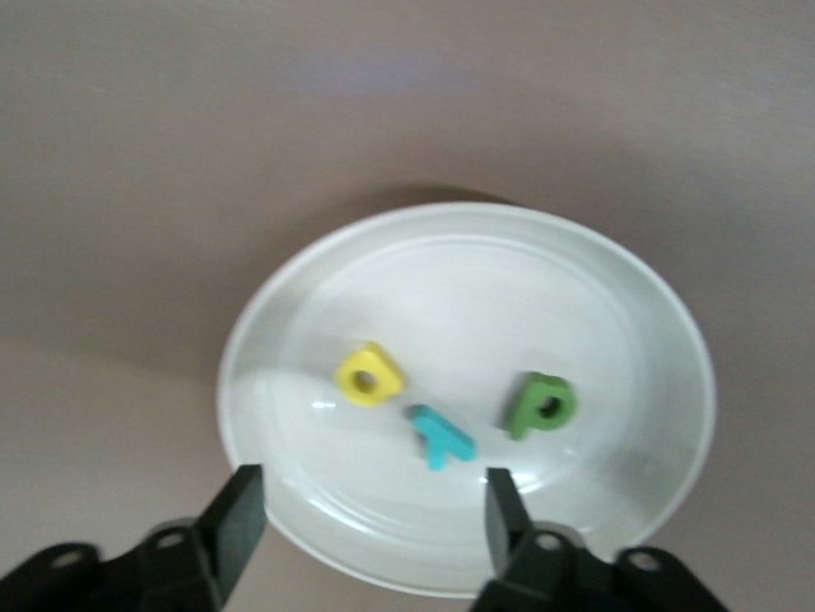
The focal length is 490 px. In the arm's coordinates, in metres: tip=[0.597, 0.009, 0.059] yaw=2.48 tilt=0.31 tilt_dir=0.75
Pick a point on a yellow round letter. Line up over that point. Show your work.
Yellow round letter: at (368, 378)
Spot straight below the gripper: (389, 397)
Offset right in the picture: about -0.010 m
Offset up in the picture: about 0.005 m
Picture right, in the arm's axes = (cos(yaw), sin(yaw)) = (cos(2.48), sin(2.48)) = (-0.789, 0.614)
Picture up, in the arm's axes = (-sin(yaw), cos(yaw)) = (-0.614, -0.789)
Move = offset right * picture right + offset up * picture up = -0.010 * (-0.789, 0.614) + 0.005 * (-0.614, -0.789) = (0.005, -0.010) m
Target = tip + move = (0.597, 0.009) + (0.005, -0.010) = (0.602, -0.001) m
Length of the move = sqrt(0.005^2 + (-0.010)^2) = 0.011 m
Already lined up (within 0.02 m)? 0.011 < 0.02, so yes
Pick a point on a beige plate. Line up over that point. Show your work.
Beige plate: at (637, 320)
Spot straight below the gripper: (389, 397)
Offset right in the picture: about 0.095 m
Offset up in the picture: about 0.040 m
Picture right, in the arm's axes = (cos(yaw), sin(yaw)) = (cos(2.48), sin(2.48)) = (-0.789, 0.614)
Picture up, in the arm's axes = (-sin(yaw), cos(yaw)) = (-0.614, -0.789)
Move = offset right * picture right + offset up * picture up = 0.095 * (-0.789, 0.614) + 0.040 * (-0.614, -0.789) = (-0.100, 0.027) m
Target = tip + move = (0.597, 0.009) + (-0.100, 0.027) = (0.497, 0.036) m
Length of the move = sqrt((-0.100)^2 + 0.027^2) = 0.104 m
Already lined up (within 0.02 m)? 0.104 >= 0.02, so no
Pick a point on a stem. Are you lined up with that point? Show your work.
Stem: at (541, 406)
Spot straight below the gripper: (389, 397)
Offset right in the picture: about 0.066 m
Offset up in the picture: about -0.007 m
Picture right, in the arm's axes = (cos(yaw), sin(yaw)) = (cos(2.48), sin(2.48)) = (-0.789, 0.614)
Picture up, in the arm's axes = (-sin(yaw), cos(yaw)) = (-0.614, -0.789)
Move = offset right * picture right + offset up * picture up = 0.066 * (-0.789, 0.614) + (-0.007) * (-0.614, -0.789) = (-0.048, 0.046) m
Target = tip + move = (0.597, 0.009) + (-0.048, 0.046) = (0.549, 0.055) m
Length of the move = sqrt((-0.048)^2 + 0.046^2) = 0.066 m
Lined up (within 0.02 m)? 0.066 >= 0.02, so no
